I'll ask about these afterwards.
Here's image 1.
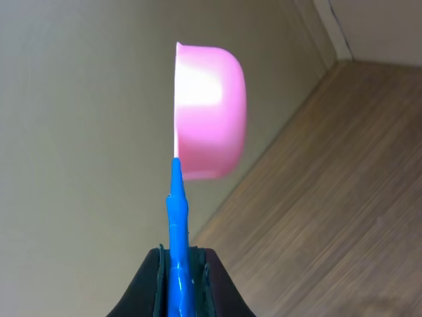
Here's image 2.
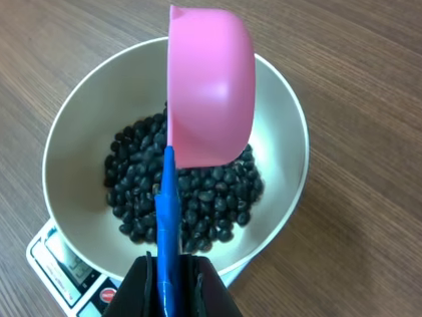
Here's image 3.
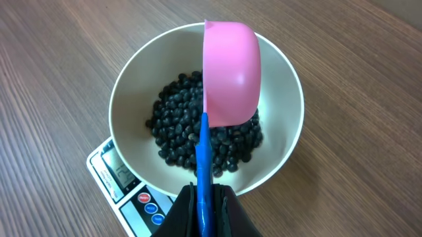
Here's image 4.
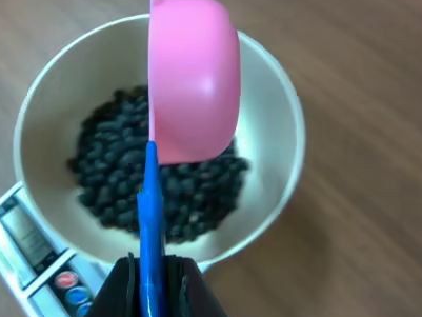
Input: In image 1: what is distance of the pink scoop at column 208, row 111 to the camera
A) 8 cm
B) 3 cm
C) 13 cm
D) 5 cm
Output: C) 13 cm
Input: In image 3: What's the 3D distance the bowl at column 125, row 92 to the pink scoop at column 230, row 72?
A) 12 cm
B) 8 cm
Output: A) 12 cm
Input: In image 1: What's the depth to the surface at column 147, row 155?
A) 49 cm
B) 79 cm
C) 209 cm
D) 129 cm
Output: A) 49 cm
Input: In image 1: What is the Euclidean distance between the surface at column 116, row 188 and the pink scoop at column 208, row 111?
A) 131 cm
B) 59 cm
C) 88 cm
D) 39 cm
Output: D) 39 cm
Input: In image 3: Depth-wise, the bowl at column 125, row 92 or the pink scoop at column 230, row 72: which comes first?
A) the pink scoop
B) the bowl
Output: A) the pink scoop
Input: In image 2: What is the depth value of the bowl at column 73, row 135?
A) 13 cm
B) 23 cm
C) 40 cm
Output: B) 23 cm
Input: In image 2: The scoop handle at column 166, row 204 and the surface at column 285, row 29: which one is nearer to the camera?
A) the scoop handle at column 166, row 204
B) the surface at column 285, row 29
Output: A) the scoop handle at column 166, row 204
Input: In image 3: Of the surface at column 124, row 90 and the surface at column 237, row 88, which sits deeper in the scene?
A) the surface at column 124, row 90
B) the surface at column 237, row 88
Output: A) the surface at column 124, row 90
